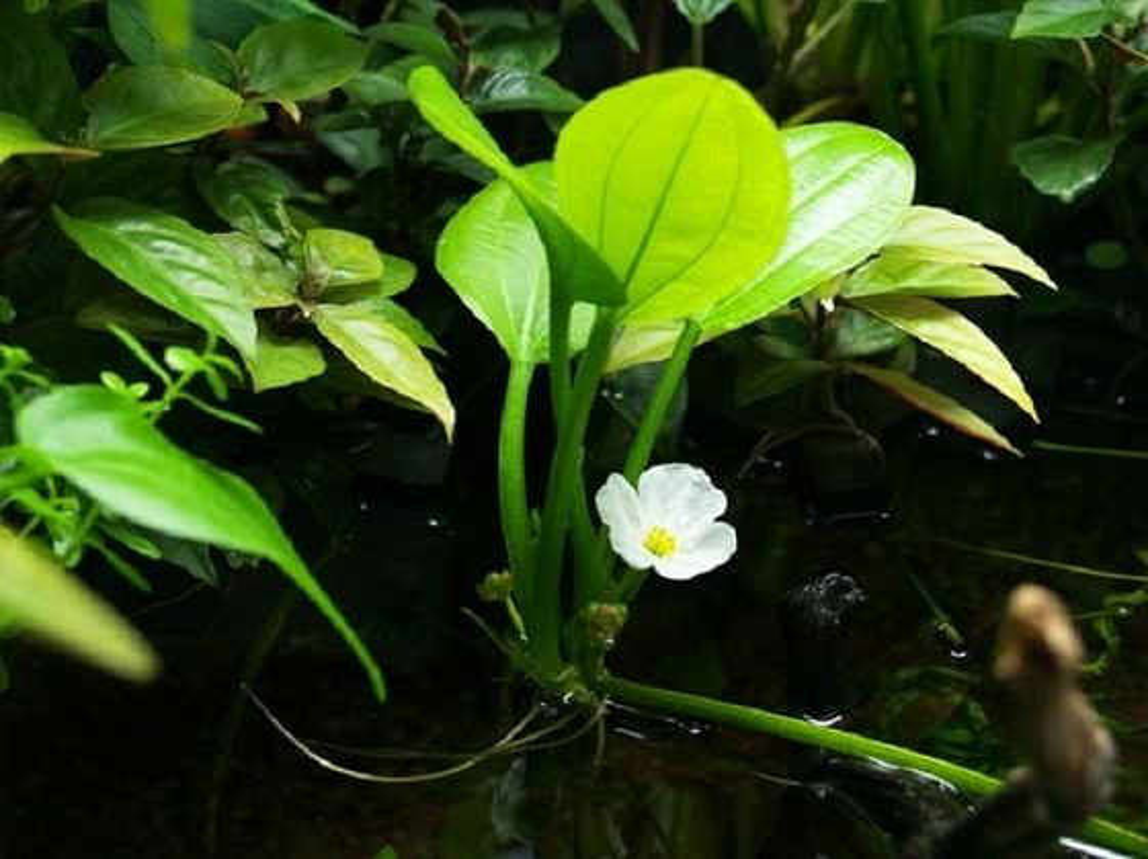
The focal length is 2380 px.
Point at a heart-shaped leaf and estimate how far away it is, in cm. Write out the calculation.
Pixel: (675, 189)
Edges: (634, 80), (718, 300)
Apparent span = sqrt((718 - 634)^2 + (300 - 80)^2) = 235 px
Real span: about 3.6 cm
Depth = focal length * real span / apparent span = 2380 * 3.6 / 235 = 36.5 cm
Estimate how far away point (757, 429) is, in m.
0.510
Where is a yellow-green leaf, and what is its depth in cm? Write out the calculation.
Pixel: (952, 341)
Edges: (868, 296), (1038, 419)
Apparent span = sqrt((1038 - 868)^2 + (419 - 296)^2) = 210 px
Real span: about 3.8 cm
Depth = focal length * real span / apparent span = 2380 * 3.8 / 210 = 43.1 cm
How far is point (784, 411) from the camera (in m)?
0.508
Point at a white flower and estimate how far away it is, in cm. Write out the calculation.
Pixel: (667, 521)
Edges: (597, 495), (736, 548)
Apparent span = sqrt((736 - 597)^2 + (548 - 495)^2) = 149 px
Real span: about 2.5 cm
Depth = focal length * real span / apparent span = 2380 * 2.5 / 149 = 39.9 cm
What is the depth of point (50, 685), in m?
0.429
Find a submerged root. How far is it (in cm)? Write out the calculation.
Pixel: (466, 761)
Edges: (302, 753), (601, 720)
Apparent span = sqrt((601 - 302)^2 + (753 - 720)^2) = 301 px
Real span: about 5.3 cm
Depth = focal length * real span / apparent span = 2380 * 5.3 / 301 = 41.9 cm
